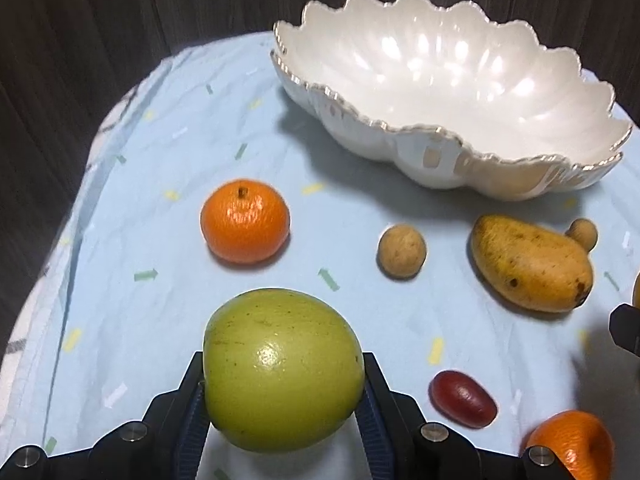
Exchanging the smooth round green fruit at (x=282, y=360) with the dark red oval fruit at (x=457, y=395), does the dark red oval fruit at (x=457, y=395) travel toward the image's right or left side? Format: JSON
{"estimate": "left"}

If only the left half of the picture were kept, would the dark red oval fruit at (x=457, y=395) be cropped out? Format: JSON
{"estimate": "yes"}

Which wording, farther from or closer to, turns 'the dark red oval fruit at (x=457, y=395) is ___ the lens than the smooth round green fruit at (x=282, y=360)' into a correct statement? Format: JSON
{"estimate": "farther from"}

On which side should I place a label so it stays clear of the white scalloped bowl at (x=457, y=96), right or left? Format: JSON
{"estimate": "left"}

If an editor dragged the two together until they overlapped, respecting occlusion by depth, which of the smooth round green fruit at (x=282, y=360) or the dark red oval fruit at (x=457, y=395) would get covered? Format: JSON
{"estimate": "the dark red oval fruit"}

